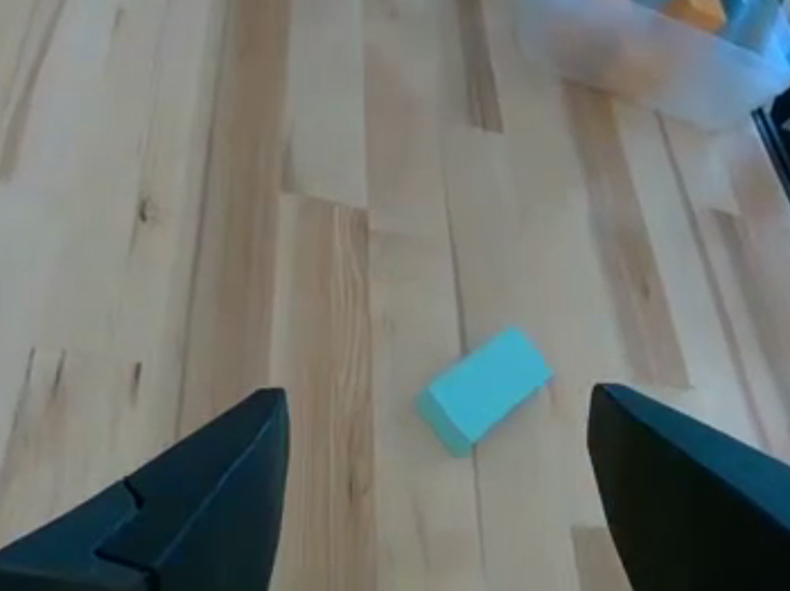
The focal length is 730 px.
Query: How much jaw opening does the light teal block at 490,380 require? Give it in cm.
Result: 2.9 cm.
